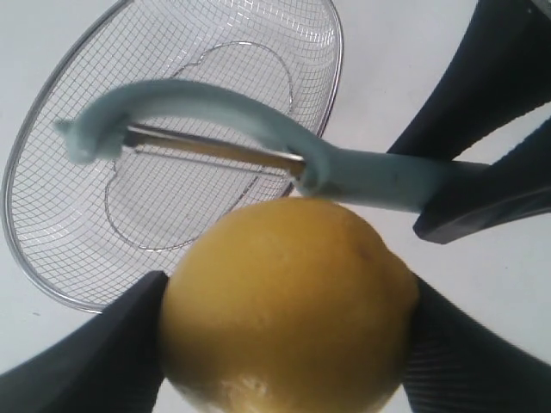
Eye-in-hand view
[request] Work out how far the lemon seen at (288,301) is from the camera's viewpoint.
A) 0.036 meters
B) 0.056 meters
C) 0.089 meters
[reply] C) 0.089 meters
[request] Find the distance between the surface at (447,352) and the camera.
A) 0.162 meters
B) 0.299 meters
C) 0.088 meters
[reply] C) 0.088 meters
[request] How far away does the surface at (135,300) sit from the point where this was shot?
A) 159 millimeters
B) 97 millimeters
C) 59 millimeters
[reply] B) 97 millimeters
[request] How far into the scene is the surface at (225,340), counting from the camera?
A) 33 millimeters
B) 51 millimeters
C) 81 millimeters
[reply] C) 81 millimeters
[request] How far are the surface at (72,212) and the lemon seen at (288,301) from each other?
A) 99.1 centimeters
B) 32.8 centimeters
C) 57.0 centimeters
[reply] B) 32.8 centimeters
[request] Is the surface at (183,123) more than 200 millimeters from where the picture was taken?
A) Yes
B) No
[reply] A) Yes
